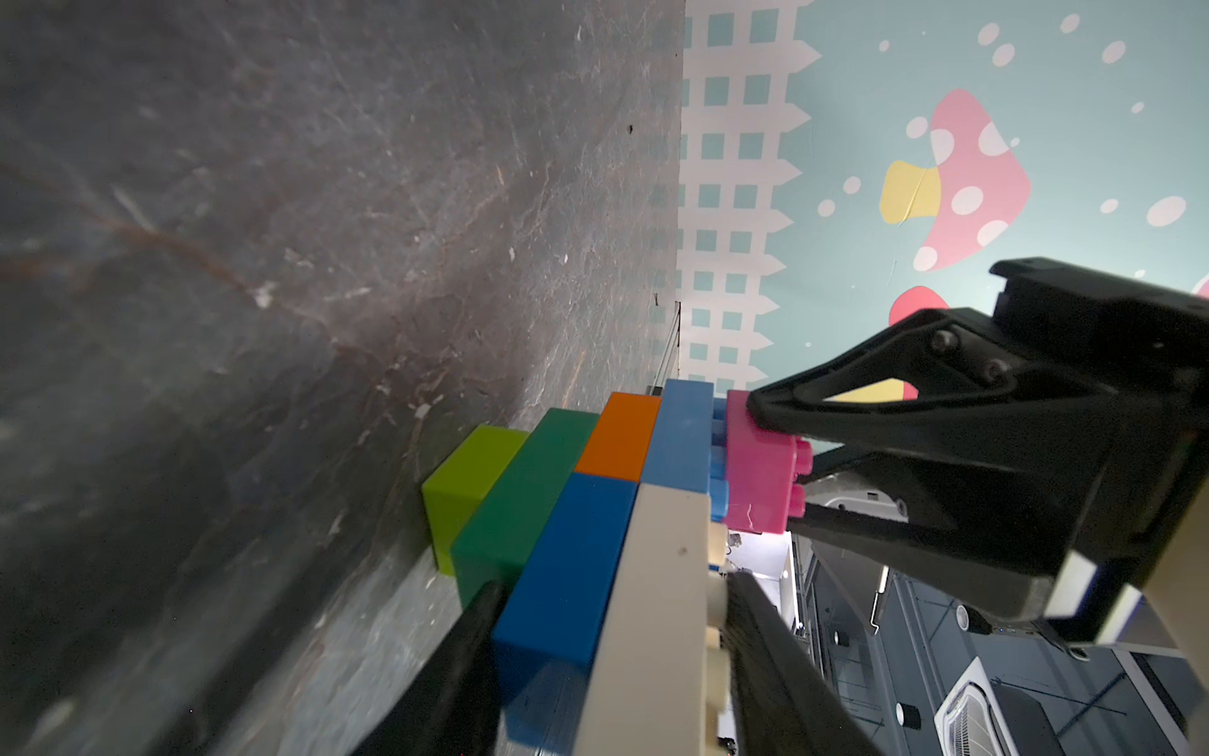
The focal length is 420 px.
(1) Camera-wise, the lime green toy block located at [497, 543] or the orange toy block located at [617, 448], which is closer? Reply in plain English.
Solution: The lime green toy block, I think.
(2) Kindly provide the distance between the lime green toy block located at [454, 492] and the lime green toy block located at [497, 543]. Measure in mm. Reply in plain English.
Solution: They're about 23 millimetres apart.
